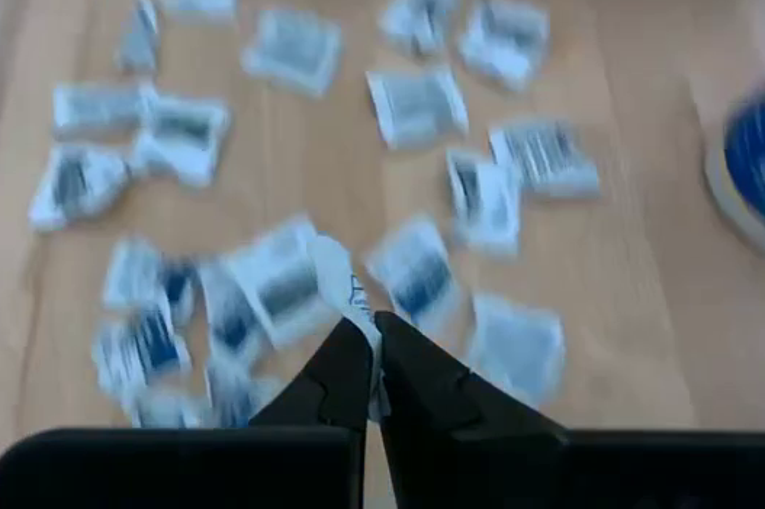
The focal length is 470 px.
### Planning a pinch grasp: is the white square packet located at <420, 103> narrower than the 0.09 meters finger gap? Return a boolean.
true

